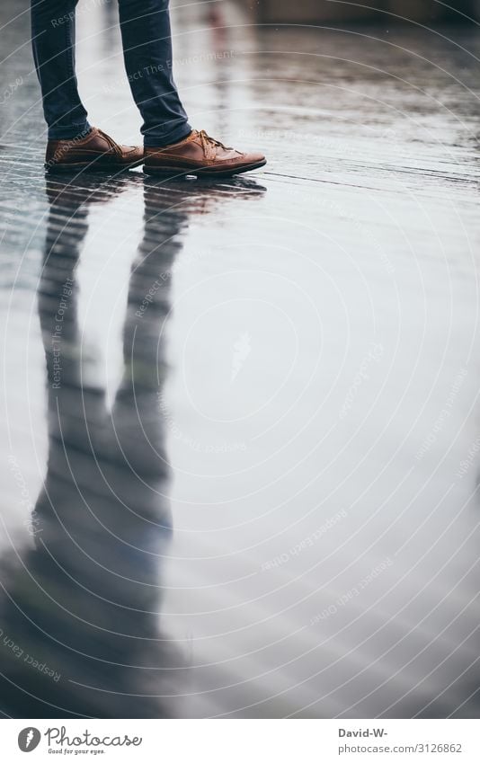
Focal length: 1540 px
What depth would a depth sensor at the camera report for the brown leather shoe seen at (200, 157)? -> 3.65m
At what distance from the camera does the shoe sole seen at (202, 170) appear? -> 3.64m
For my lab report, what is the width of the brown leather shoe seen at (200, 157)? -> 0.10m
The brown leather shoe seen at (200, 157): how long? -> 0.29m
